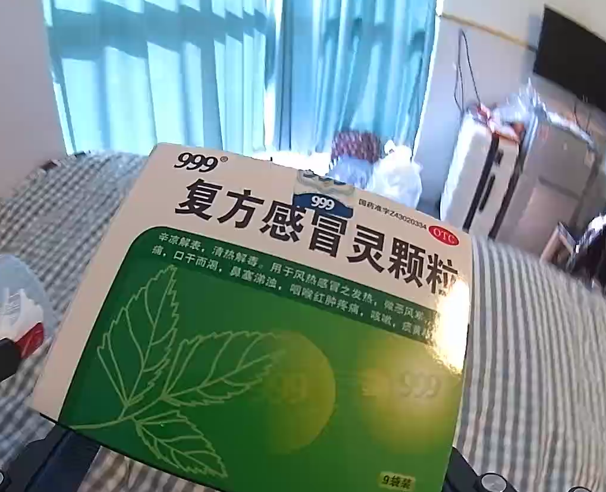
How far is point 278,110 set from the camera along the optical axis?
2.27m

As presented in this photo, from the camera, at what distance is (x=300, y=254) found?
8.9 centimetres

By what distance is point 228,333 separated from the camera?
77mm

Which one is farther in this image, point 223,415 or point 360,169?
point 360,169

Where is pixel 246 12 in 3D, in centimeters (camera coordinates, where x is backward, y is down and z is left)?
(-159.3, -121.2, 22.8)

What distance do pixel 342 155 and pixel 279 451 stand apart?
87.30 inches

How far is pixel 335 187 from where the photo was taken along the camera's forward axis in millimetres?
102

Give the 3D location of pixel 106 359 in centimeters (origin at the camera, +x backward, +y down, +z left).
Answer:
(-6.9, 2.4, 4.3)

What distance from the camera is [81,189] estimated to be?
64.0cm

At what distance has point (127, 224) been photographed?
8.6 cm

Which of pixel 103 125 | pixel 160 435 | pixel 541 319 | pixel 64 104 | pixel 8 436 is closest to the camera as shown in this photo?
pixel 160 435

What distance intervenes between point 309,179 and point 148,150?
1252 millimetres

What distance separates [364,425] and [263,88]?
225.8 cm

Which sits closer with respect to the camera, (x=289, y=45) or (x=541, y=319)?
(x=541, y=319)

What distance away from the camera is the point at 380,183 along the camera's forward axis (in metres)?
1.64

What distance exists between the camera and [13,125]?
1.904 feet

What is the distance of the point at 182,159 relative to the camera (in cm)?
9.9

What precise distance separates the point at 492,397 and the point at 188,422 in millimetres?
444

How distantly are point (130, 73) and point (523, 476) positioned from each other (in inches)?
52.43

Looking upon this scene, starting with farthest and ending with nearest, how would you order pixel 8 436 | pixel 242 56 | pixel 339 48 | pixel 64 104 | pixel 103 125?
pixel 339 48 → pixel 242 56 → pixel 103 125 → pixel 64 104 → pixel 8 436

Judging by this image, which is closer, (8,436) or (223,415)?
(223,415)

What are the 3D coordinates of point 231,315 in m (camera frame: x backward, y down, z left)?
(-0.079, 0.015, 0.016)

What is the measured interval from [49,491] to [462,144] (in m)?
2.02
